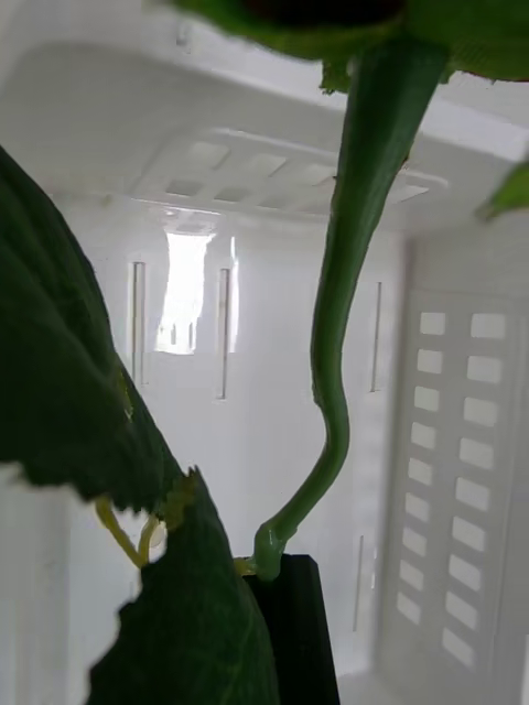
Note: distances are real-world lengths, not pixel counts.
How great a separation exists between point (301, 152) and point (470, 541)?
0.238 meters

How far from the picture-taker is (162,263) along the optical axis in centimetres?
23.0

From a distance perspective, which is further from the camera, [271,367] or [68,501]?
[271,367]

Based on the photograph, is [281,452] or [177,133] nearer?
[177,133]

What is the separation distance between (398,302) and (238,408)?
0.132 meters

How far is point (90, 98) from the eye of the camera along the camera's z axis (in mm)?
132

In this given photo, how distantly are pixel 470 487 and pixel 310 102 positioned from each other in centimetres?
22.9

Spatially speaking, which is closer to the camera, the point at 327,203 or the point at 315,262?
the point at 327,203

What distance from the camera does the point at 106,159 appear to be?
0.570 ft

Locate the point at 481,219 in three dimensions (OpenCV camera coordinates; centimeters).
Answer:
(12.8, -7.7, 24.7)

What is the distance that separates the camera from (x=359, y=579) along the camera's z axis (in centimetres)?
30.7

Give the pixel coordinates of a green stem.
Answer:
(342, 329)

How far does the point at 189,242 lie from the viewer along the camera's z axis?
0.768ft

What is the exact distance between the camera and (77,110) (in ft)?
0.455

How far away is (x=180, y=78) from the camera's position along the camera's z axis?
0.125m

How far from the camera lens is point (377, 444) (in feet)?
0.986

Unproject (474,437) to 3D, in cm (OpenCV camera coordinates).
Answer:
(12.8, 5.0, 25.5)

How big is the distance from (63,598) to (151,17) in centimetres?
25.9
